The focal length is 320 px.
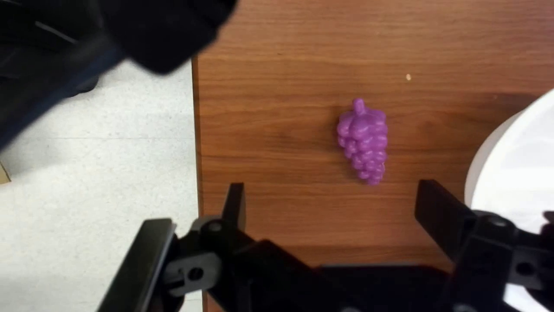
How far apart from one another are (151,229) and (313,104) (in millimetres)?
201

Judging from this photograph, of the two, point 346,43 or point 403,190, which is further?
point 403,190

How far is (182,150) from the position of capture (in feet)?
3.354

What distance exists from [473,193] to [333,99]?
0.132 m

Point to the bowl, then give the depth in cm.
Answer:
(520, 173), 30.2 cm

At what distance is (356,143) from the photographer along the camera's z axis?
10.27 inches

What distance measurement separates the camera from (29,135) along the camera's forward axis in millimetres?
991

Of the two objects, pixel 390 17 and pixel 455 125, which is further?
pixel 455 125

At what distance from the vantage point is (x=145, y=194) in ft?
3.474

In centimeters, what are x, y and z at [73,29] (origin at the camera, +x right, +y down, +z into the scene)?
(-48.9, -30.6, 76.2)

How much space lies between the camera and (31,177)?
40.37 inches

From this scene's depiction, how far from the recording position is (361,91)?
28.1 cm

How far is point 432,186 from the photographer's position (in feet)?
0.489

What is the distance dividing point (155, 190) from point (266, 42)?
35.64 inches

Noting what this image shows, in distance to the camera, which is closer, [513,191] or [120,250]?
[513,191]

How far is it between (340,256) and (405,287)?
24.1 centimetres

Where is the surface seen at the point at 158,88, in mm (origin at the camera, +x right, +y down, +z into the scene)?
(-366, -211, 977)

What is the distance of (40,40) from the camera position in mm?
754
